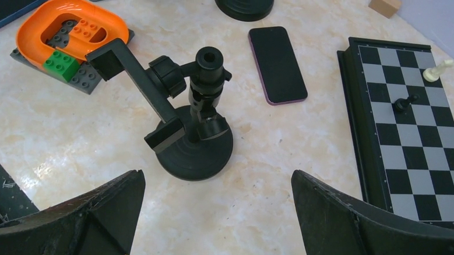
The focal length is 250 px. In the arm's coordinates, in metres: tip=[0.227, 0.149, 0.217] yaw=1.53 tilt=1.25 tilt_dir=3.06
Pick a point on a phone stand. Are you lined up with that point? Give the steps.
Phone stand: at (190, 140)
Spot straight below the gripper: (196, 212)
Error right in the picture ≈ -0.013 m
Error up in the picture ≈ 0.094 m
Picture right, in the arm's axes = (cos(yaw), sin(yaw)) = (cos(1.53), sin(1.53)) = (0.041, 0.999)
Picture up, in the arm's axes = (-sin(yaw), cos(yaw)) = (-0.999, 0.041)
Move = error right · picture right + error up · picture up = -0.013 · (0.041, 0.999) + 0.094 · (-0.999, 0.041) = (-0.094, -0.009) m
Goal = tip + move = (0.227, 0.149) + (-0.094, -0.009) = (0.133, 0.140) m
Length of the move = √((-0.094)² + (-0.009)²) = 0.094 m
Lined up (within 0.02 m)? 0.094 ≥ 0.02, so no
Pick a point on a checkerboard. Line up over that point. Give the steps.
Checkerboard: at (408, 142)
Spot straight below the gripper: (196, 212)
Error right in the picture ≈ 0.313 m
Error up in the picture ≈ 0.103 m
Picture right, in the arm's axes = (cos(yaw), sin(yaw)) = (cos(1.53), sin(1.53)) = (0.041, 0.999)
Picture up, in the arm's axes = (-sin(yaw), cos(yaw)) = (-0.999, 0.041)
Move = error right · picture right + error up · picture up = 0.313 · (0.041, 0.999) + 0.103 · (-0.999, 0.041) = (-0.090, 0.317) m
Goal = tip + move = (0.227, 0.149) + (-0.090, 0.317) = (0.137, 0.466) m
Length of the move = √((-0.090)² + 0.317²) = 0.330 m
Already lined up (within 0.02 m)? 0.330 ≥ 0.02, so no
